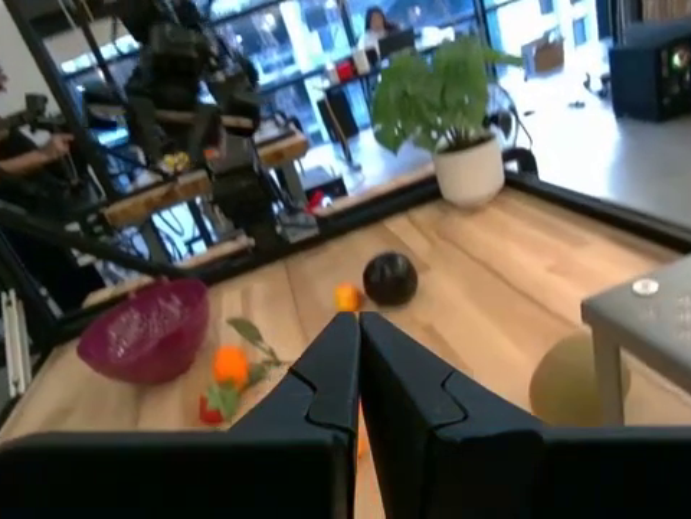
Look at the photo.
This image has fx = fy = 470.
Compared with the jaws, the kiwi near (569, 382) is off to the right.
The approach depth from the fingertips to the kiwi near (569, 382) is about 5.7 inches.
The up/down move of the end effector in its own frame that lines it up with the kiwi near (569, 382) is 4.6 inches down.
